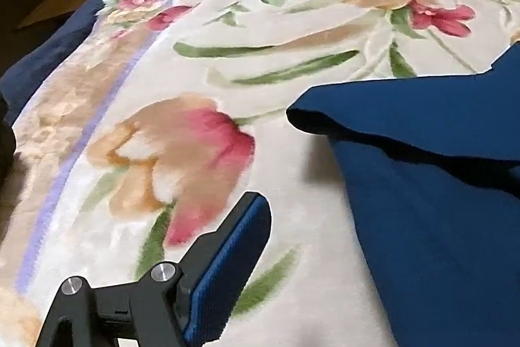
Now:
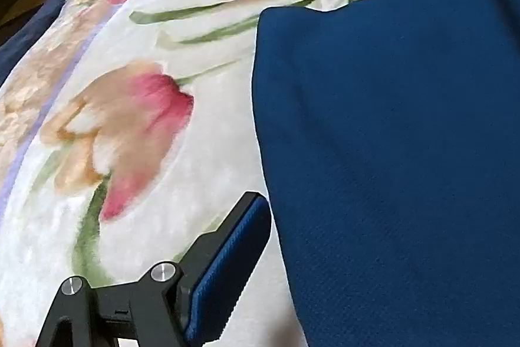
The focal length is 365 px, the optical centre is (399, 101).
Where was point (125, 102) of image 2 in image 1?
[184, 135]
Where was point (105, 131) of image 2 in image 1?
[165, 161]
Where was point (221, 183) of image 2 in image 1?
[293, 221]
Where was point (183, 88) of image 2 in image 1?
[242, 128]
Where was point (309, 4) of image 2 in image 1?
[355, 56]
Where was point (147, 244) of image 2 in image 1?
hidden
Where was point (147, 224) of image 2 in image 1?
hidden
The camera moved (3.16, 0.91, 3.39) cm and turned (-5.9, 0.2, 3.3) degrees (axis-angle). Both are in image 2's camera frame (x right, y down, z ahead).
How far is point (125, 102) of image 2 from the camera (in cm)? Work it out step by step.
In image 1: (184, 135)
Lens distortion: too large to triangulate
Depth ≈ 20.2 cm
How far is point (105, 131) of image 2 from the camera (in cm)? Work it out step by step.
In image 1: (165, 161)
Lens distortion: too large to triangulate
Depth ≈ 18.1 cm
